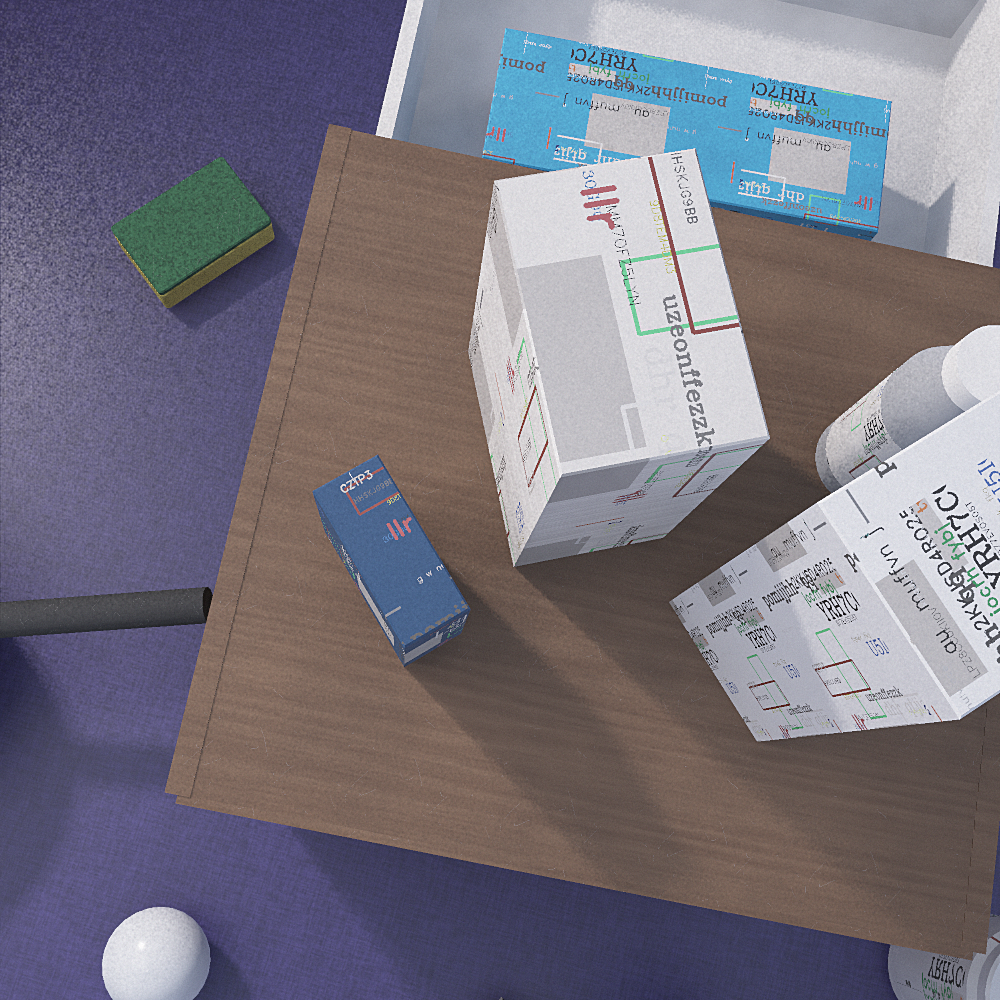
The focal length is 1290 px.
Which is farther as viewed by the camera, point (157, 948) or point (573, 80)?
point (157, 948)

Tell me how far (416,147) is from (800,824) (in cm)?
35.1

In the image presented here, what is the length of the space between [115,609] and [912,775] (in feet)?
1.511

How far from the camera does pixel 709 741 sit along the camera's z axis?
1.826 feet

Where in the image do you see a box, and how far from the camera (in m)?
[868, 596], 0.367 m

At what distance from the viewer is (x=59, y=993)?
0.847 metres

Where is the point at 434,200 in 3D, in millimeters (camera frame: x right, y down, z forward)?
(-30, -139, 600)

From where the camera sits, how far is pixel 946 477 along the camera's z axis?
36.8 cm

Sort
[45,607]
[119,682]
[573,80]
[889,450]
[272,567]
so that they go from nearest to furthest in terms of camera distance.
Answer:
[889,450], [272,567], [573,80], [45,607], [119,682]

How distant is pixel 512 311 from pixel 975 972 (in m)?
0.549

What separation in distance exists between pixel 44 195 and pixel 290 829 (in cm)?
49.9

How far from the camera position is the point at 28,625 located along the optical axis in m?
0.774

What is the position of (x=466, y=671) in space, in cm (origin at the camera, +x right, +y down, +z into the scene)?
(-1.4, 7.4, 55.5)

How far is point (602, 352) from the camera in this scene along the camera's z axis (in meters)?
0.408

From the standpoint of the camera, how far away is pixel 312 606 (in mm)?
556

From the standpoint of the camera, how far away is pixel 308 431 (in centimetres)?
57.3

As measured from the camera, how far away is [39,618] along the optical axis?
772 millimetres

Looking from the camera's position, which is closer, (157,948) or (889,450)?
(889,450)
